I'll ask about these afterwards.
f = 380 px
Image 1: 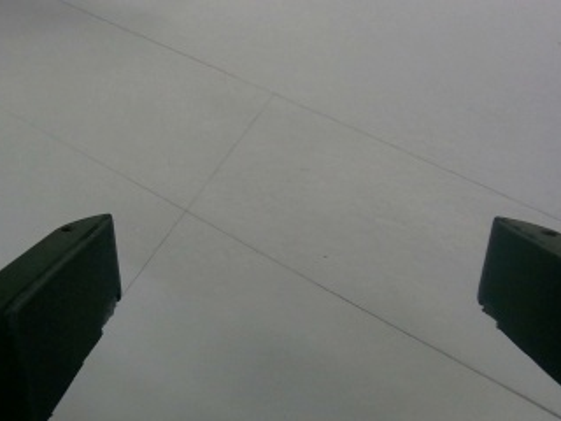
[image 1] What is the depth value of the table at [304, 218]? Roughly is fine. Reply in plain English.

Depth: 20 centimetres.

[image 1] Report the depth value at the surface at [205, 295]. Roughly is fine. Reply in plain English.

It's 18 centimetres away.

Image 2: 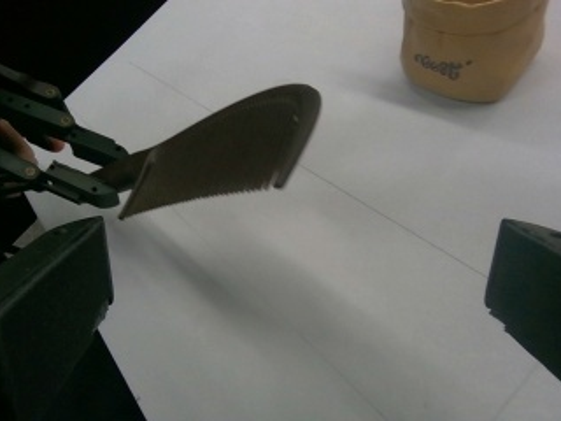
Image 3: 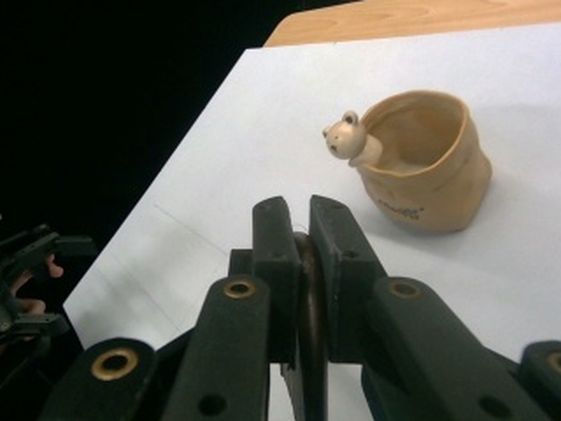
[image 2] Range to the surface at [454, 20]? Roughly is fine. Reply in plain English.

I'd estimate 21 centimetres.

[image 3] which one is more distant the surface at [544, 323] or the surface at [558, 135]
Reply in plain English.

The surface at [558, 135] is further away.

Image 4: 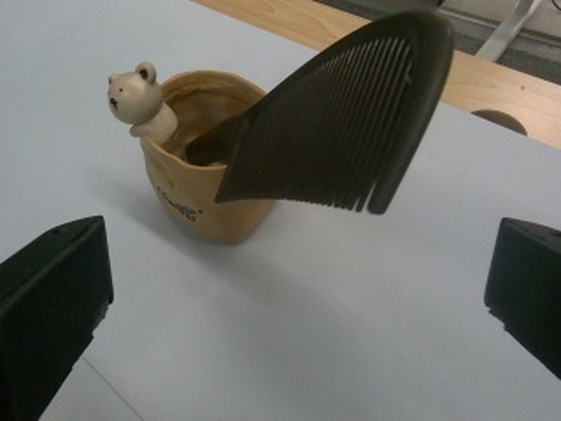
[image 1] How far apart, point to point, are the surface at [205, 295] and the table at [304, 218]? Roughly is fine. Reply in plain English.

Around 6 centimetres, point to point.

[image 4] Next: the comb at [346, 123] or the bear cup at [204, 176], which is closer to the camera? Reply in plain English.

The comb sits closer.

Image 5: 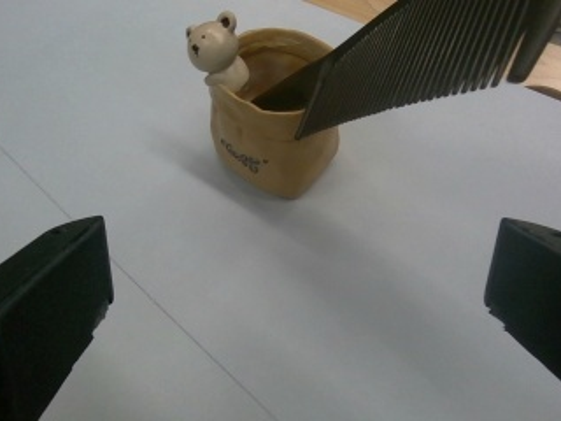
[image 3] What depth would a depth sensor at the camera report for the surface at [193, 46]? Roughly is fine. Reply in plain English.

118 centimetres.

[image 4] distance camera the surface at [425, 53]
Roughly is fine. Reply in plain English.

About 7 centimetres from the camera.

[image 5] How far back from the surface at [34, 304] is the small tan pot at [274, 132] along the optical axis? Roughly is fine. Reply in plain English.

Close to 14 centimetres.

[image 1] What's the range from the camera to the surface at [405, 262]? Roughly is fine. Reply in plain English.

It's roughly 19 centimetres from the lens.

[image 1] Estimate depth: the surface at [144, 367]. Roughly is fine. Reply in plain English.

Estimated at 16 centimetres.

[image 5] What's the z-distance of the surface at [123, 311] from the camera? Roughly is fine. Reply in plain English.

Depth: 22 centimetres.

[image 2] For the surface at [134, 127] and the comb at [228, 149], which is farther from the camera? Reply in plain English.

That would be the surface at [134, 127].

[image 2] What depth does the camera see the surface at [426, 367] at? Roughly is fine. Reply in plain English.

Estimated at 20 centimetres.

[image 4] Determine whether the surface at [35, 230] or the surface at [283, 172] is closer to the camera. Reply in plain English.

The surface at [283, 172] is nearer.

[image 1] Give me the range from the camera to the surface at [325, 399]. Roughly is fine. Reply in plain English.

Approximately 16 centimetres.

